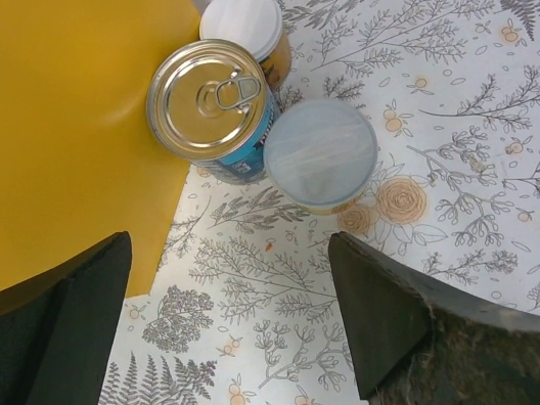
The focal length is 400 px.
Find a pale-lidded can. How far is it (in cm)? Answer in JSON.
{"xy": [212, 105], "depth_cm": 27.2}
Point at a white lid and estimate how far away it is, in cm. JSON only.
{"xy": [243, 16], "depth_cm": 31.0}
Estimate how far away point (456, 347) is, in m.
0.066
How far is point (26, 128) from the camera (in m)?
0.190
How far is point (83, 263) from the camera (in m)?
0.109
